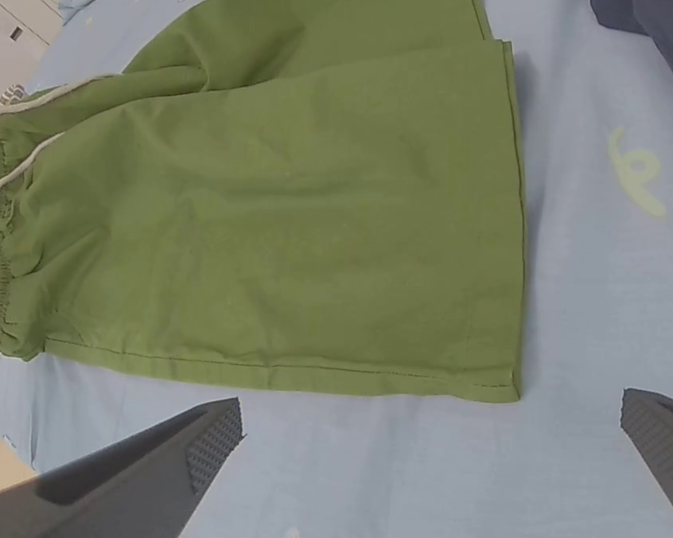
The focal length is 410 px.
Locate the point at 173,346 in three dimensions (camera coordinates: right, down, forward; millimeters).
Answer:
(-107, 52, 271)

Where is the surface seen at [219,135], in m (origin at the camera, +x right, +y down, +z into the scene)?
(-0.082, -0.088, 0.274)

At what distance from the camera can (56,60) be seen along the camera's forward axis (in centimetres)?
84.6

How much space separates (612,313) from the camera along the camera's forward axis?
150 mm

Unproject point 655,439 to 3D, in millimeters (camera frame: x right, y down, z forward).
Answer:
(68, 41, 72)

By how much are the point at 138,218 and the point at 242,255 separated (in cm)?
14.1

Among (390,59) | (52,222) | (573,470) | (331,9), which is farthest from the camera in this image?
(52,222)

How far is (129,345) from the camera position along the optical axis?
295 millimetres

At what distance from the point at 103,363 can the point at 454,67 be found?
0.325m

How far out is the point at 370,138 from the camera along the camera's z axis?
0.725 ft

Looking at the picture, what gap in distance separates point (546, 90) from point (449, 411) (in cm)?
17.6

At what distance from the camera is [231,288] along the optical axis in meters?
0.262

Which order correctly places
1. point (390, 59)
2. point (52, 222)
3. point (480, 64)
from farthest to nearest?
point (52, 222)
point (390, 59)
point (480, 64)

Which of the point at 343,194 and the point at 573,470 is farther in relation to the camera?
the point at 343,194

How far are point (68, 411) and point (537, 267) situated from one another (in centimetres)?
37.8

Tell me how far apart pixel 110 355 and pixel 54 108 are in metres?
0.222

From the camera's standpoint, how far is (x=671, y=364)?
0.132 m

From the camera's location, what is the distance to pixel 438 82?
0.663 feet

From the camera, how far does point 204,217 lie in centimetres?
29.6

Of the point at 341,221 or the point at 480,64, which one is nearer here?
the point at 480,64

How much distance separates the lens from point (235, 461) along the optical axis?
0.740 ft

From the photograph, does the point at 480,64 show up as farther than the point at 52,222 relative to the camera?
No
